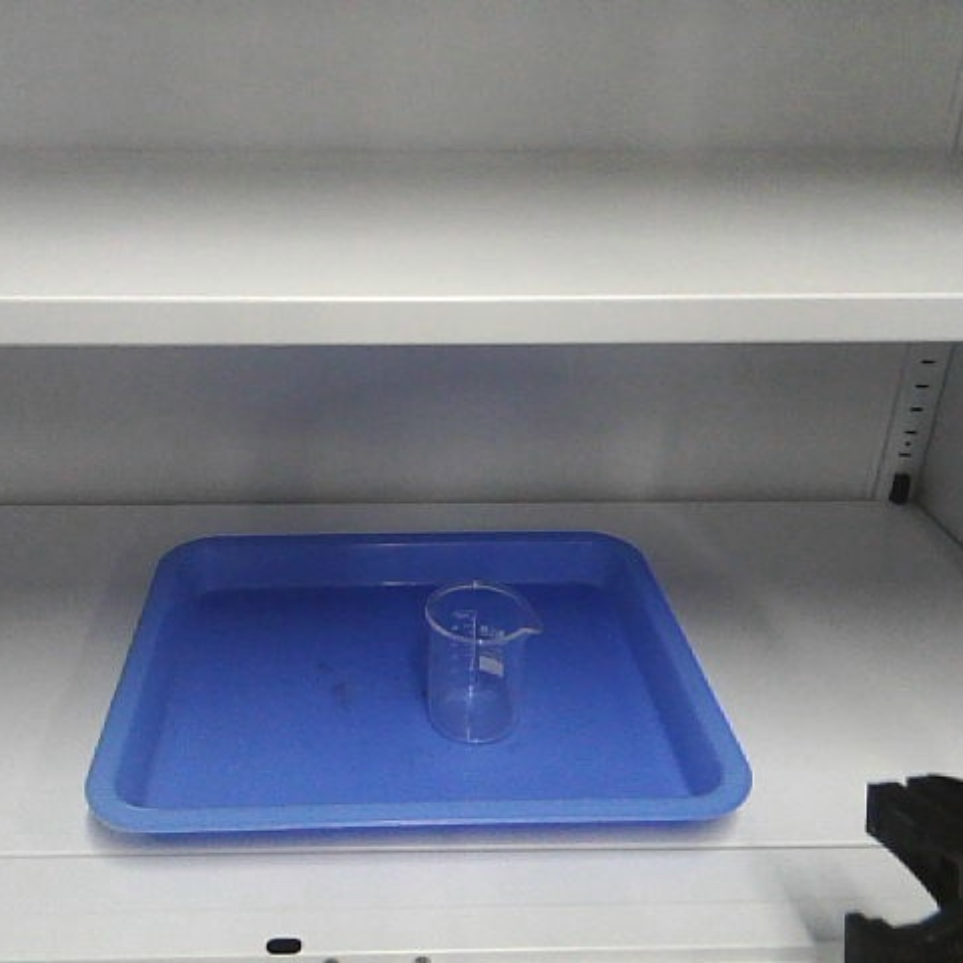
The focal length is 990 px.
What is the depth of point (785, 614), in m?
0.678
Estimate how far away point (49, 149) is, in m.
0.700
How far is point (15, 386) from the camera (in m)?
0.774
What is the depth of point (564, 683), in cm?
60.4
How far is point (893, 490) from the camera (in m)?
0.812
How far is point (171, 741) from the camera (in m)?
0.553
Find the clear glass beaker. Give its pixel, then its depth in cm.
(470, 685), 58.6 cm
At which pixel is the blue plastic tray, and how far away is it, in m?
(261, 687), 0.597 m
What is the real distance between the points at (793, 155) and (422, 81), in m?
0.272
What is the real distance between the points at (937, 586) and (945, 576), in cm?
1.5
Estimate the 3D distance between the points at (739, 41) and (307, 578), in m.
0.477
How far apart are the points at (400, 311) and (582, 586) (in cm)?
36.7
